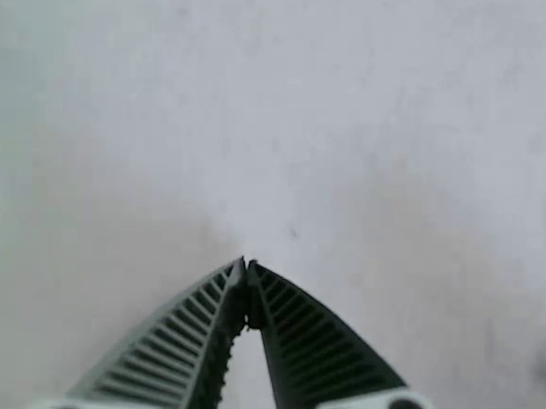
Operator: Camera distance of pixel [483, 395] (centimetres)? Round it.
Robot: about 14 cm
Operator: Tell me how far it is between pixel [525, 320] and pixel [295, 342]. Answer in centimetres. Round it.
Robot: about 9 cm
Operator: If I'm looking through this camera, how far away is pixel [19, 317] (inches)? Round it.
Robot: about 6 in
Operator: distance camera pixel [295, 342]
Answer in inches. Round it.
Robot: about 4 in
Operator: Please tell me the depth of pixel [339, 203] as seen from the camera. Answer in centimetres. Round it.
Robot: about 15 cm
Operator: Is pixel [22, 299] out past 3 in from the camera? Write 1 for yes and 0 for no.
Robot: 1
